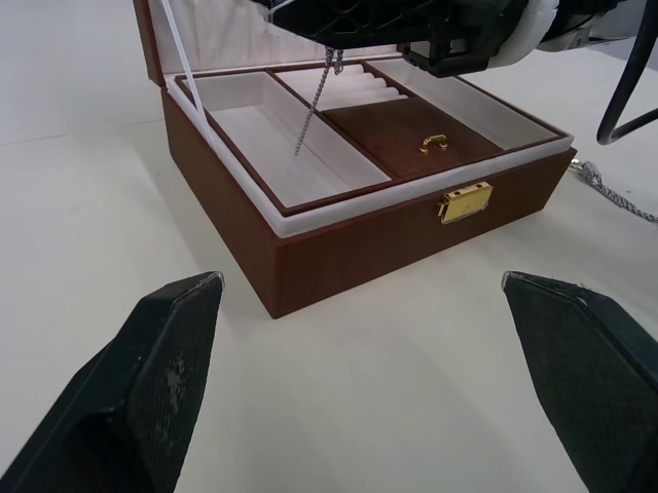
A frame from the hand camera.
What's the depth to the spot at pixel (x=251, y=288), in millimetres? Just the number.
213
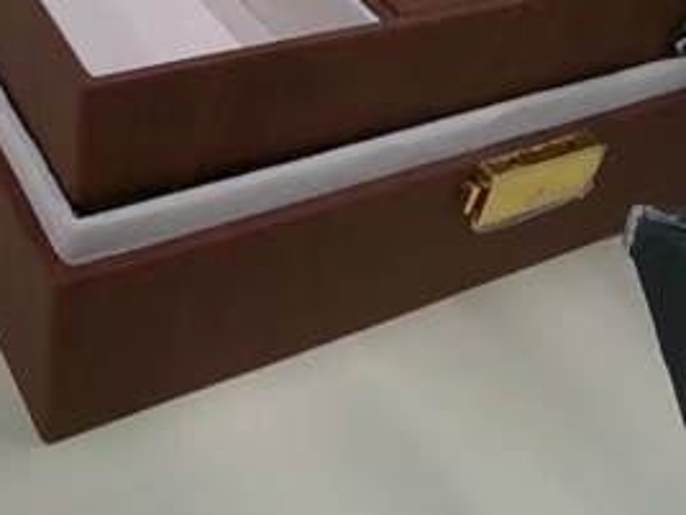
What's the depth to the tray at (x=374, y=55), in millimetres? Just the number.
189
